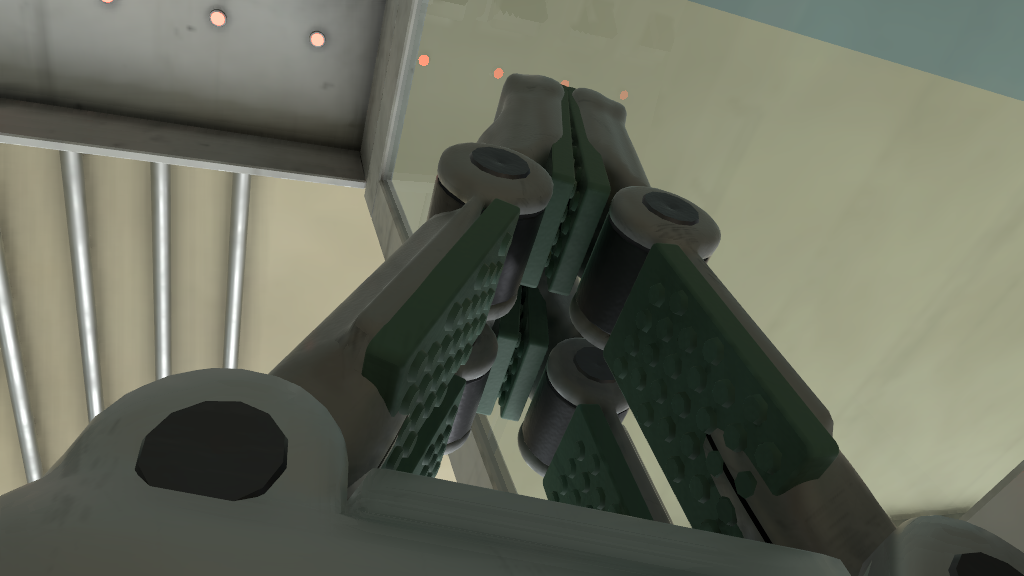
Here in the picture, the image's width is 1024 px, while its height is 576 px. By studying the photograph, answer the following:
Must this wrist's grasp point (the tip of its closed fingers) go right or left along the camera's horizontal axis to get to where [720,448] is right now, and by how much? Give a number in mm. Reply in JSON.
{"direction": "right", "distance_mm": 18}

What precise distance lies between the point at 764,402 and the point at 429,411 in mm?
34

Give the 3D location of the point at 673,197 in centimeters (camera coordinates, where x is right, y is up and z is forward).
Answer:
(2.3, 1.3, 9.0)

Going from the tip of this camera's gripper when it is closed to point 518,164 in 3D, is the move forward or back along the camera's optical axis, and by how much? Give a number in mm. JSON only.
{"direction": "back", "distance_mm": 44}

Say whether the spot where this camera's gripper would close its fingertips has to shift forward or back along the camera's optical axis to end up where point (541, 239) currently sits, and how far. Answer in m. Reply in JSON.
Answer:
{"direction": "back", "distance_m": 0.033}

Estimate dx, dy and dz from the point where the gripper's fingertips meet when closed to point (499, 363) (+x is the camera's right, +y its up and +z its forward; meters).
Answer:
(-0.006, -0.025, -0.019)

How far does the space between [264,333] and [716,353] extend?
3.672ft

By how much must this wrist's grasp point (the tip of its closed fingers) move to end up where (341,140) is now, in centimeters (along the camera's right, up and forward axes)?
(-23.5, 18.8, 72.8)

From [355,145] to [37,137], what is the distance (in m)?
0.351

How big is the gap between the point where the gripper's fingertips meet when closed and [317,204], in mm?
904

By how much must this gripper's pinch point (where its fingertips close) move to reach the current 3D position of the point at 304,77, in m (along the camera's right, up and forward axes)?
(-0.265, 0.252, 0.666)

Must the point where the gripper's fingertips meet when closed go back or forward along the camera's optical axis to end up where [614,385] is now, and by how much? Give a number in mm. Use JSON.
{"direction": "back", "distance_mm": 27}

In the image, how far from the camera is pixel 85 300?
915mm

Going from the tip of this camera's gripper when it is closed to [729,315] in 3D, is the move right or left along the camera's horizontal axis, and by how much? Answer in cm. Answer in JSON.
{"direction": "right", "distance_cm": 2.0}

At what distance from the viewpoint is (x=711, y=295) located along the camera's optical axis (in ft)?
0.240

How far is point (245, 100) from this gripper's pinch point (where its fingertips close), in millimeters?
777

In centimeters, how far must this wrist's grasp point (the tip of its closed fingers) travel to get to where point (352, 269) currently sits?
97.1

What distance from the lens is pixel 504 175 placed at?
0.267ft

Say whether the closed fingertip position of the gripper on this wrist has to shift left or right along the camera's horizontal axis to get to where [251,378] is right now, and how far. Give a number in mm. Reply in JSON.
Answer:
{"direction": "left", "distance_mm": 22}

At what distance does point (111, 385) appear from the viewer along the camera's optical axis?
106.8cm
